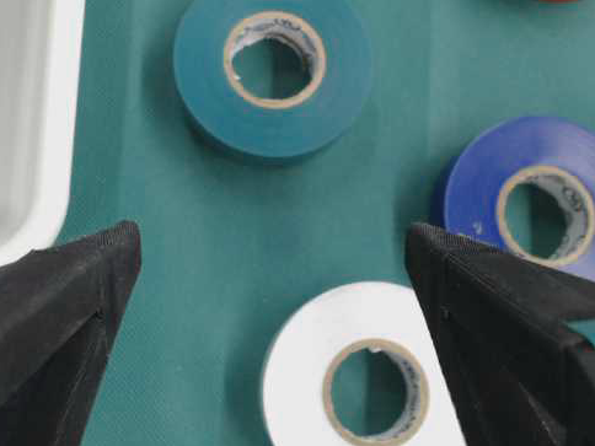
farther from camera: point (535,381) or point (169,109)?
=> point (169,109)
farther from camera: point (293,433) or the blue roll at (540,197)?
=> blue roll at (540,197)
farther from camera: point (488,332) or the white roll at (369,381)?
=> white roll at (369,381)
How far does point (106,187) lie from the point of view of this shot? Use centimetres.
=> 28.0
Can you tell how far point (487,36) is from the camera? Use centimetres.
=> 31.2
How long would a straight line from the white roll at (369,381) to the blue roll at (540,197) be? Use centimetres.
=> 9.7
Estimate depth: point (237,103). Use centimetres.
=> 27.5
